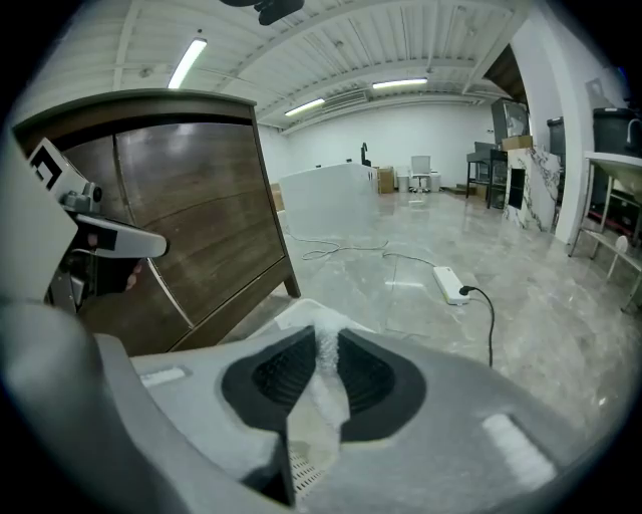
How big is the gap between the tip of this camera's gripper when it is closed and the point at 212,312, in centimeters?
36.4

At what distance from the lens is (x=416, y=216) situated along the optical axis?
4.940 ft

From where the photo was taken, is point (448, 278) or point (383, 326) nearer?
point (383, 326)

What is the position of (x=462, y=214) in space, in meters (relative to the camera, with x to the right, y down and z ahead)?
(1.599, -0.449, 1.395)

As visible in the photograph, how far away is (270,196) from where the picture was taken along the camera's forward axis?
467 mm

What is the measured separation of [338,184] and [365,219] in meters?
0.434

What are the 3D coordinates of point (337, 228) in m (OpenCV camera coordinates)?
(0.097, -0.202, 1.246)

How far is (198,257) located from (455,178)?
5.427 meters

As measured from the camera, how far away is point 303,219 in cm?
135.7

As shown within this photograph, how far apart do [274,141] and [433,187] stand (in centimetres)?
505.4

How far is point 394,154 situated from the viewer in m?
3.740

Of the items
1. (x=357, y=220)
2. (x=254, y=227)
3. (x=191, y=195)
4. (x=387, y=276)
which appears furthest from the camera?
(x=357, y=220)

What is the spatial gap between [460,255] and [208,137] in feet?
3.869

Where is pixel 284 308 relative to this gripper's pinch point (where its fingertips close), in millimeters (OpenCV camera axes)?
(-164, 178, 489)

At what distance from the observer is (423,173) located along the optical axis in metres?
2.987

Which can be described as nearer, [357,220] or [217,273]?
[217,273]

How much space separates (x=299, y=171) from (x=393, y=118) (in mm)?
3571

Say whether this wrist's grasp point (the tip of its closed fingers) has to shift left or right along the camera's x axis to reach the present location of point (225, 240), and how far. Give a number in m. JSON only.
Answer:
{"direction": "left", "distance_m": 0.251}

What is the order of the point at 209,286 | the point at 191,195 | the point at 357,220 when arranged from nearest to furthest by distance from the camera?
the point at 191,195 < the point at 209,286 < the point at 357,220

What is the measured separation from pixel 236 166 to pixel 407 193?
3.996m

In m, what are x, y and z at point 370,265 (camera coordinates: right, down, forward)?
(0.236, 0.067, 0.780)

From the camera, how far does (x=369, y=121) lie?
3.552 metres

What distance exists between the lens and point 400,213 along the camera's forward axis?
1.693m

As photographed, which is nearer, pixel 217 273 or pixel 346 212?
pixel 217 273

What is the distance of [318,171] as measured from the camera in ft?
3.586

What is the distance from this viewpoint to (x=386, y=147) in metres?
3.732

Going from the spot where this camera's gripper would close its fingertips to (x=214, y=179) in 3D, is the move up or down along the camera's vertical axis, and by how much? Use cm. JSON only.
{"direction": "up", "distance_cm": 23.2}
